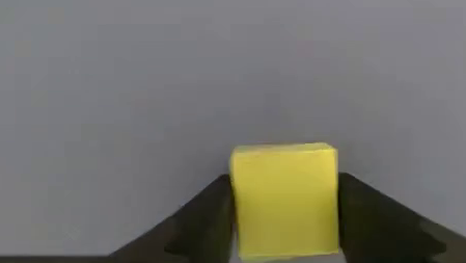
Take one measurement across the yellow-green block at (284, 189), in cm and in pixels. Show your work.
Actual span ≈ 3.2 cm
Opposite edges: (282, 145), (288, 257)
Span in pixels = √((288 - 282)² + (257 - 145)²) = 112 px
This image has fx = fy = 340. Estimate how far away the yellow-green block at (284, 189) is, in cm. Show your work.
Distance = focal length · actual span / span in pixels = 340 · 3.2 / 112 = 9.7 cm
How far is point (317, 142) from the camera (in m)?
0.104
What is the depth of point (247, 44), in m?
0.100
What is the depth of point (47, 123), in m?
0.100
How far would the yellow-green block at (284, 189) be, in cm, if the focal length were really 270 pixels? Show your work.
Distance = focal length · actual span / span in pixels = 270 · 3.2 / 112 = 7.7 cm
